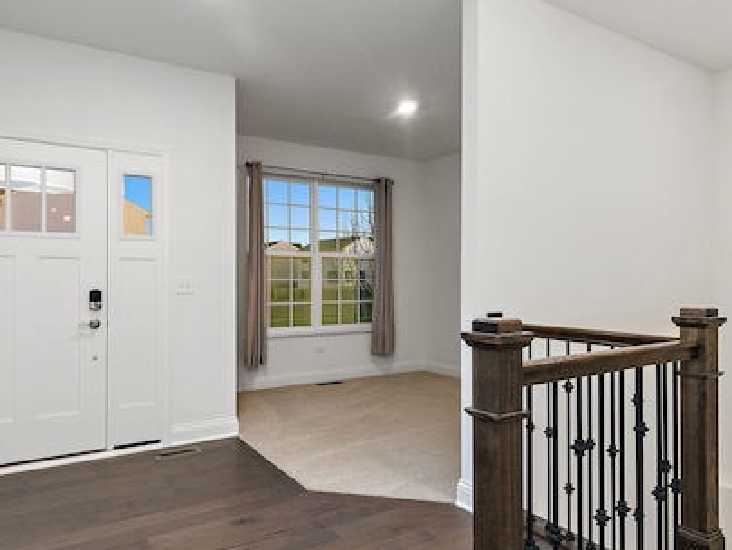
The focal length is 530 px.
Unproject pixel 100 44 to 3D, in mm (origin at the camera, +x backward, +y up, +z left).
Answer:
(-3395, 1466, 1691)

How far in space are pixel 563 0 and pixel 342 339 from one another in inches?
168

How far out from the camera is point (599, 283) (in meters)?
3.22

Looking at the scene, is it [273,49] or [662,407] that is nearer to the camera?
[662,407]

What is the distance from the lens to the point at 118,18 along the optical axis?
3.08 m

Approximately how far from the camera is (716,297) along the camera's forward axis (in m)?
4.04

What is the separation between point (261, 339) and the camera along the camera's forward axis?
556cm

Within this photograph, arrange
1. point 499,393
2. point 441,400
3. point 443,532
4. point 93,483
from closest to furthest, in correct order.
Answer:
1. point 499,393
2. point 443,532
3. point 93,483
4. point 441,400

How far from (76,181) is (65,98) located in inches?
20.6

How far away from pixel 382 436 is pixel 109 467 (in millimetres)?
1821

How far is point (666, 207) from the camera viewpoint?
366 cm

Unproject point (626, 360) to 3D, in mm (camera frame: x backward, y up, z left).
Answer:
(-1702, -274, -831)

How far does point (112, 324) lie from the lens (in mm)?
3497

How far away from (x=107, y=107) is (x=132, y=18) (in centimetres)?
66

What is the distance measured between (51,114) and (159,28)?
34.5 inches

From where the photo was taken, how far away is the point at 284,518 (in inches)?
101

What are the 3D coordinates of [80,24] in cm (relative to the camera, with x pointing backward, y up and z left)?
(-314, 147, 168)

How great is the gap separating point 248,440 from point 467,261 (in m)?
2.15

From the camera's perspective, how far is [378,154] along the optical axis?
6.48m

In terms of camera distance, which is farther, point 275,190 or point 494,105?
point 275,190

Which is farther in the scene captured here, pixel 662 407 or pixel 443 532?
pixel 443 532

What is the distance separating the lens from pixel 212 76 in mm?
3872

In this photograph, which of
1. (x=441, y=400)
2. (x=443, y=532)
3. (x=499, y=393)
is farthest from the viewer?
(x=441, y=400)
